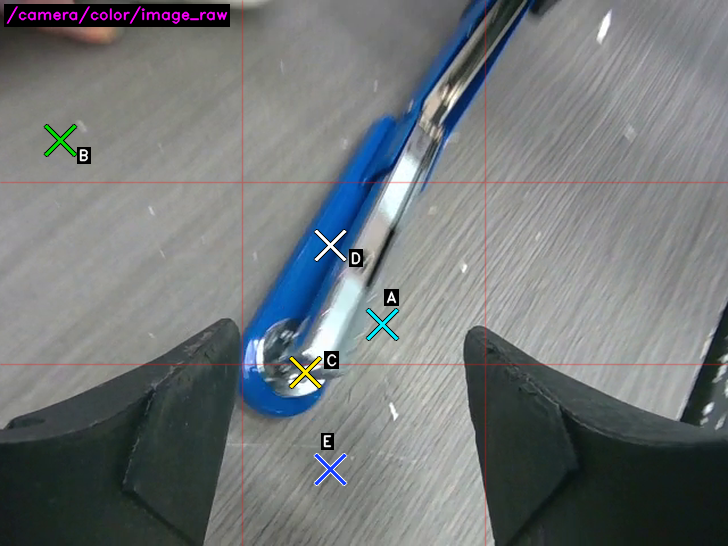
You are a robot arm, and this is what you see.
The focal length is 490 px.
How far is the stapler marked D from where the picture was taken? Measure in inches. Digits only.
8.6
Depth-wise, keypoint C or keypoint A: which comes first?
keypoint C
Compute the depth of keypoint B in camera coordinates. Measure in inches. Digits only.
8.4
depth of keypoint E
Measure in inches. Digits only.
7.5
